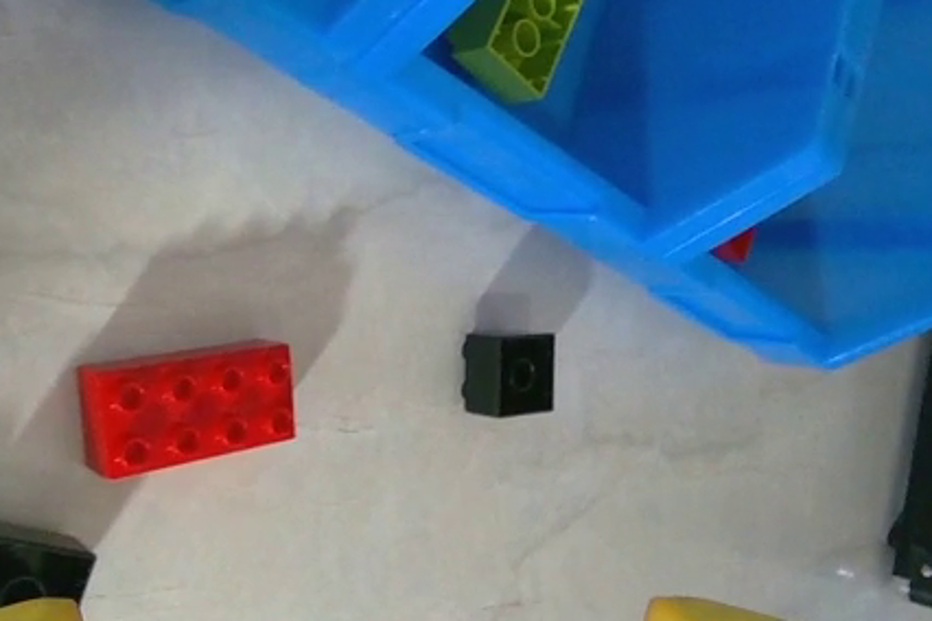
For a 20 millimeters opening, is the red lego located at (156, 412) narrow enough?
No.

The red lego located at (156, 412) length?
65 millimeters end to end.

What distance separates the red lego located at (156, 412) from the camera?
The camera is 251 millimeters from the red lego located at (156, 412).

